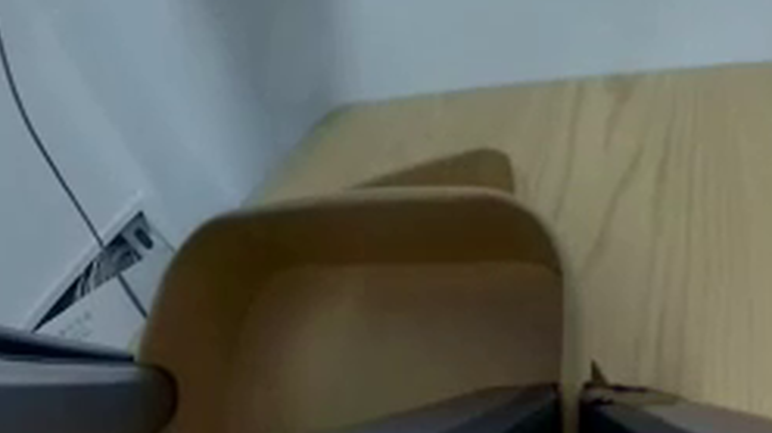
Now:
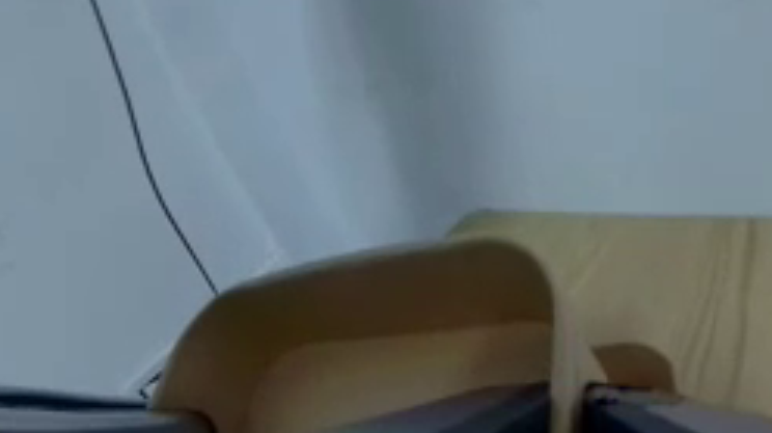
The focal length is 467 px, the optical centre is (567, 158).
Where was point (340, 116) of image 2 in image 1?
[199, 30]
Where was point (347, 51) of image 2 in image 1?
out of view
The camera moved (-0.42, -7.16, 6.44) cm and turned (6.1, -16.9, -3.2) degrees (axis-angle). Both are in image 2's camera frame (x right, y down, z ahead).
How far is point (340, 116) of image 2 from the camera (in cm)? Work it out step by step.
Same point in image 1: (199, 30)
Lens distortion: too large to triangulate
Estimated depth ≈ 56.9 cm
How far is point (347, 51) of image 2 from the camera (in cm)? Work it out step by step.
Same point in image 1: out of view, so can't triangulate
Estimated depth ≈ 49.7 cm
